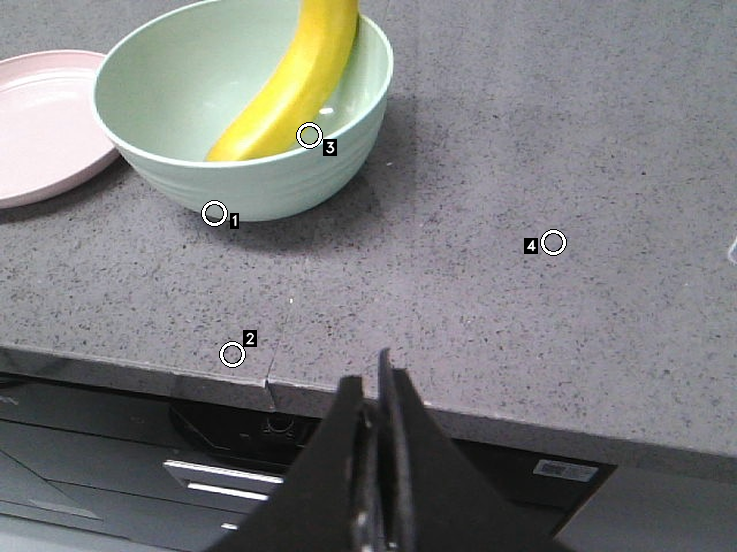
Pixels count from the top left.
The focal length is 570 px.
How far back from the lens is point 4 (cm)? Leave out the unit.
39.5

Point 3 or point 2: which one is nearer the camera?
point 2

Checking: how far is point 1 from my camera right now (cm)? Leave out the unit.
36.6

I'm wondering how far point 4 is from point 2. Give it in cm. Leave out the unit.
22.9

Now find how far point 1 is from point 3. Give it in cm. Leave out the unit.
12.6

